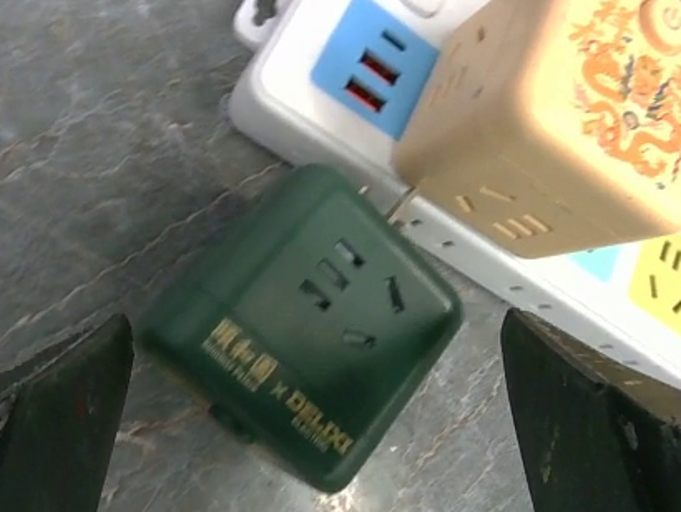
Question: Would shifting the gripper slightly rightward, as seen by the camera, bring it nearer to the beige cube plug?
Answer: yes

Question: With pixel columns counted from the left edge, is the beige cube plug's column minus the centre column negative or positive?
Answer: positive

